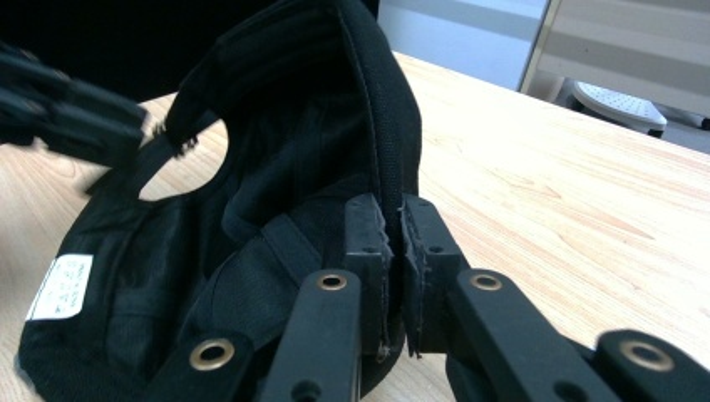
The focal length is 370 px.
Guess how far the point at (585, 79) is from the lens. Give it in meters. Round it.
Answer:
1.24 m.
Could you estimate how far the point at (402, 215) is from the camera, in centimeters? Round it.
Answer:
12 cm.
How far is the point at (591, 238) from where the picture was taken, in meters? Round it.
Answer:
0.28 m.
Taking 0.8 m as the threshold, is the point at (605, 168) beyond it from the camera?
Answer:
No.
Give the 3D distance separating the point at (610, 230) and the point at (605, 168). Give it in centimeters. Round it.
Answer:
10 cm.
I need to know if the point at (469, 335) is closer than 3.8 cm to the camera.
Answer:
No.
